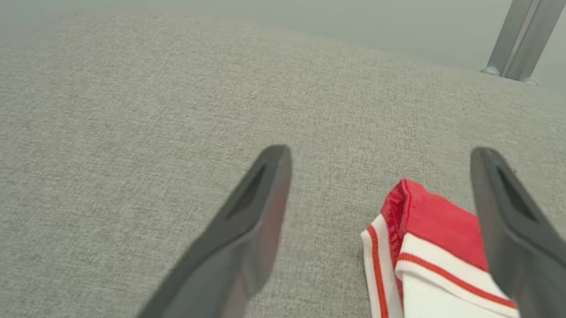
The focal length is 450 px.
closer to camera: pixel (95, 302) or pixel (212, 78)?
Pixel (95, 302).
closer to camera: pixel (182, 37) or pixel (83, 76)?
Pixel (83, 76).
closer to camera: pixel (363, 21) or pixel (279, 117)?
Pixel (279, 117).
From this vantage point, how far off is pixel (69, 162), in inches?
About 10.8 inches.
